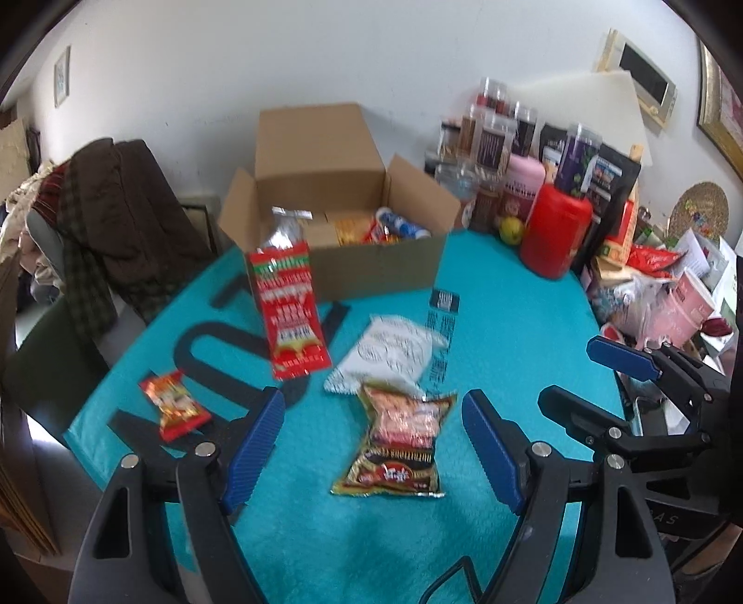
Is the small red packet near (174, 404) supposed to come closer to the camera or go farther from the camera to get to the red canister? farther
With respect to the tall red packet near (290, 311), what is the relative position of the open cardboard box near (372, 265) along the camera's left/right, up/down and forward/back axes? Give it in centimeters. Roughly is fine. 8 cm right, 5 cm up, 4 cm forward
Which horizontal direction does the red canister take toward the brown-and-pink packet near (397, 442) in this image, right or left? left
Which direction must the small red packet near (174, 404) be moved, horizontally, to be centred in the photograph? right
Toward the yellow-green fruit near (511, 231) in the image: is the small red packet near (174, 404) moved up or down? up
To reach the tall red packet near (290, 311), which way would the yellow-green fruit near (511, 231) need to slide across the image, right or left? left
